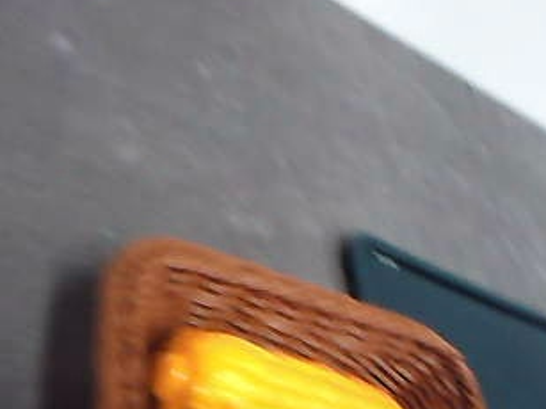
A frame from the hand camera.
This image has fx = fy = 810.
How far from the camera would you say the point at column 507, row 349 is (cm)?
Looks like 55.8 centimetres.
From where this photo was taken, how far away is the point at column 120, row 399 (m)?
The camera is 0.263 metres from the point at column 120, row 399.
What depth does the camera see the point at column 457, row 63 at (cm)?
Approximately 88.3 centimetres.
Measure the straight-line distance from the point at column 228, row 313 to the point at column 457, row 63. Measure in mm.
About 613 millimetres, straight-line.
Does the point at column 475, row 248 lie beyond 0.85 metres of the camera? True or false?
False
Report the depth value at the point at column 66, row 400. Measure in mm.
The camera is 330 millimetres from the point at column 66, row 400.
